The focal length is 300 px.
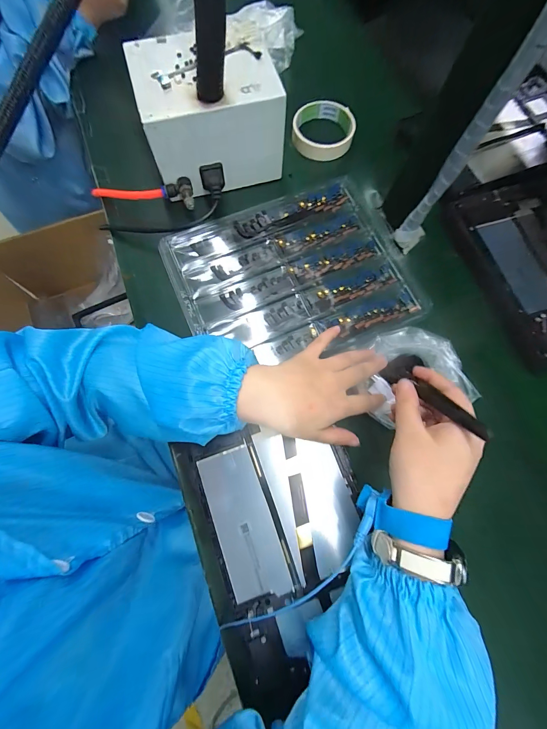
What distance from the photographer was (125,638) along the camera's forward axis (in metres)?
0.20

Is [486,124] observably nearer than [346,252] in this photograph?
Yes

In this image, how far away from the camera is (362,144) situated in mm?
418

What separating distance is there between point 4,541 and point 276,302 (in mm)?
311

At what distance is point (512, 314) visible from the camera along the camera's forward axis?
35.8cm

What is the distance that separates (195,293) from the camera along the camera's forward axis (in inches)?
14.23

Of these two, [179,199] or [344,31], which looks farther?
[344,31]

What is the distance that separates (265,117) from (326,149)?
4.84 inches

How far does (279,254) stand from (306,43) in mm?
576

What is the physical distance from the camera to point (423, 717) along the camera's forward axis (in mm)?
159

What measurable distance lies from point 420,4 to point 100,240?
793mm

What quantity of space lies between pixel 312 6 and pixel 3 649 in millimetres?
954

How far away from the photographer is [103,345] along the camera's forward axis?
283 millimetres

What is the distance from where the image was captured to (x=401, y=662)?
171 mm

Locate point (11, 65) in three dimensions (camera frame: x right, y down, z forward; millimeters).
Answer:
(-356, -406, 399)

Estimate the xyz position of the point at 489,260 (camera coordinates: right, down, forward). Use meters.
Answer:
(0.271, -0.132, 0.382)

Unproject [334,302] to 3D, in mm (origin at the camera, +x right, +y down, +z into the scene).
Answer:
(74, -77, 370)

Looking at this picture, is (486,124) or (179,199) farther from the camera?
(179,199)

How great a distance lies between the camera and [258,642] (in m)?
0.25

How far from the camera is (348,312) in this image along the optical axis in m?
0.36

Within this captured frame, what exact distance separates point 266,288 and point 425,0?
694mm

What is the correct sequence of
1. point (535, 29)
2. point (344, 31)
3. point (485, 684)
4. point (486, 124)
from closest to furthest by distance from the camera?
point (485, 684) → point (535, 29) → point (486, 124) → point (344, 31)

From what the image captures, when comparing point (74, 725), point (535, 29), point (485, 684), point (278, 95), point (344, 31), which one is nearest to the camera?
point (74, 725)
